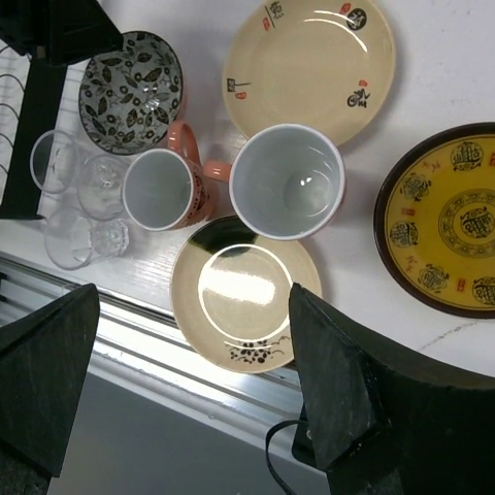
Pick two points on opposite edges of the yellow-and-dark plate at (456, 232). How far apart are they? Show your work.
True span ≈ 14.7 cm
Edge pixels: (450, 130), (450, 312)
Apparent span = 312 - 130 = 182 px
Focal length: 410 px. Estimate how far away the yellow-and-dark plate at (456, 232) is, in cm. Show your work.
Distance from the camera = focal length × true span / apparent span = 410 × 14.7 / 182 = 33.1 cm
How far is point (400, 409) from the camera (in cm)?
6.2
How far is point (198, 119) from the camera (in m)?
0.419
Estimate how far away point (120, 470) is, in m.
0.473
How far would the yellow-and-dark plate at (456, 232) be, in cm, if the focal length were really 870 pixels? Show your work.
Distance from the camera = focal length × true span / apparent span = 870 × 14.7 / 182 = 70.3 cm
